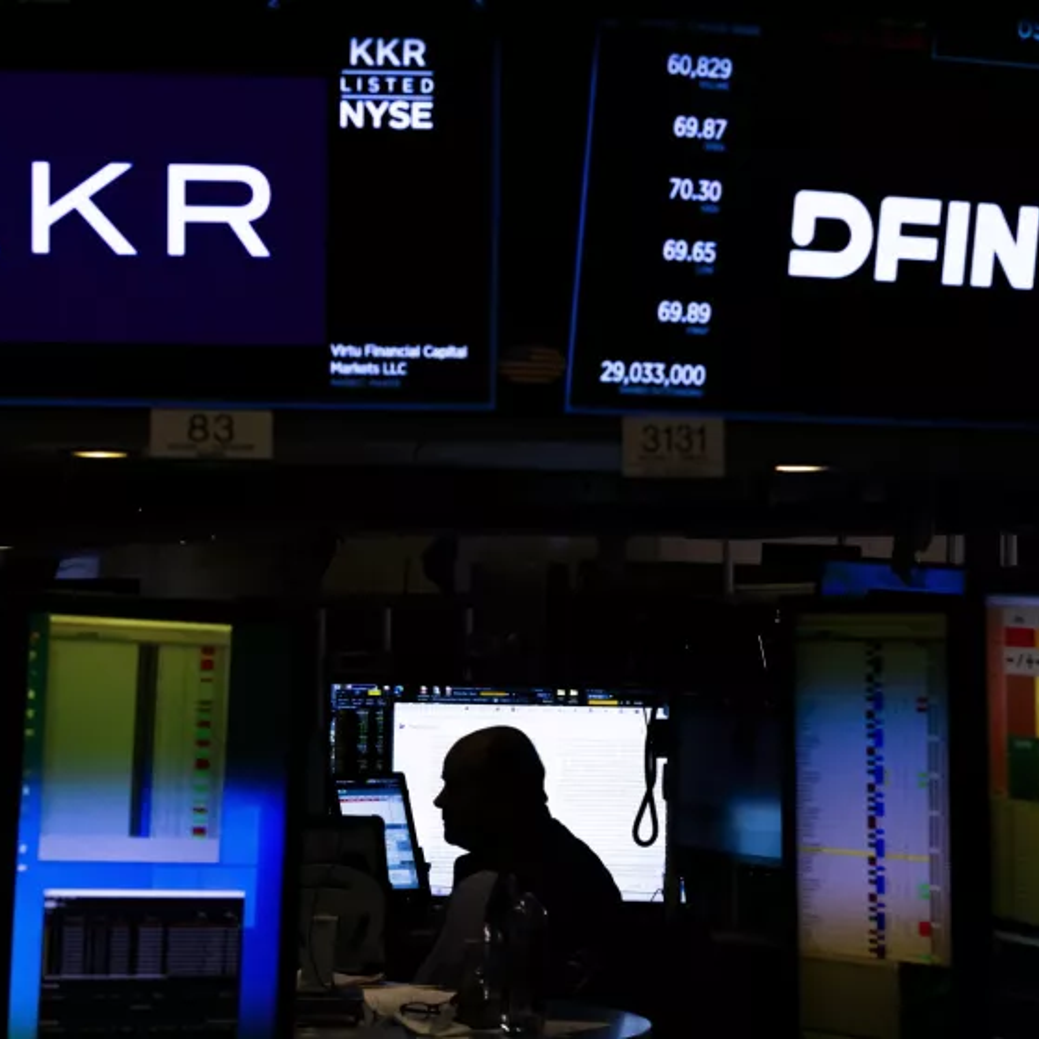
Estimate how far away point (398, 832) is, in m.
6.777
